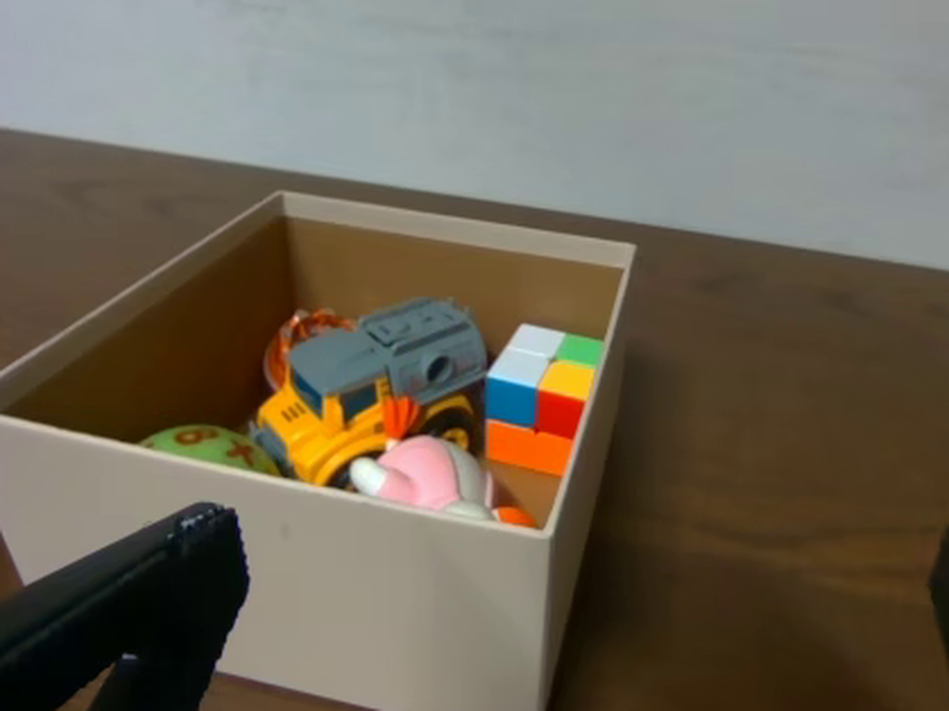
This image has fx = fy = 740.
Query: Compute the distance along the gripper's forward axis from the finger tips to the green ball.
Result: 14.5 cm.
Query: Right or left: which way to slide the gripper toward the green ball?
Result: Left.
